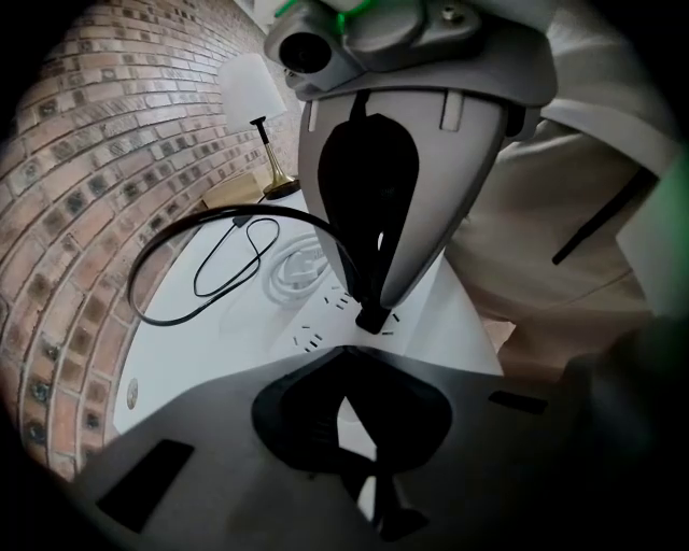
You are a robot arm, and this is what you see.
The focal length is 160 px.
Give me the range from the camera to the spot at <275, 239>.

268 mm

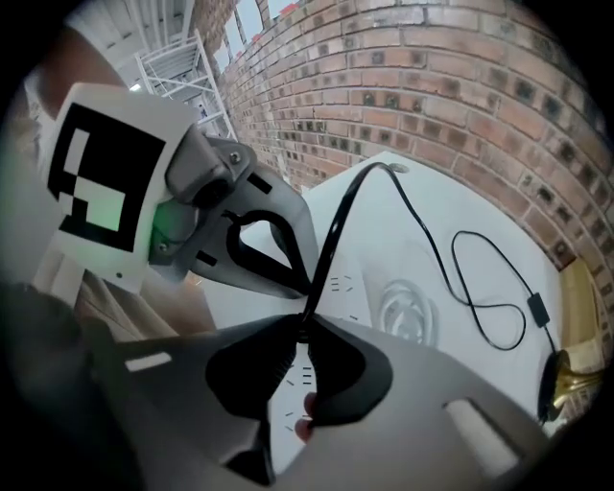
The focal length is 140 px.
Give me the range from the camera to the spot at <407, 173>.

302 mm

